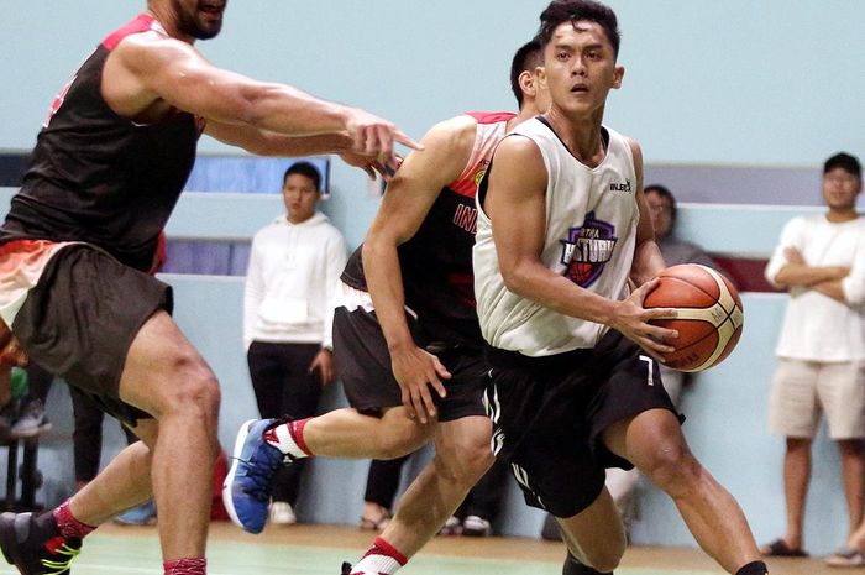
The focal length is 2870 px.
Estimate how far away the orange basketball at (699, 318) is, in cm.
781.9
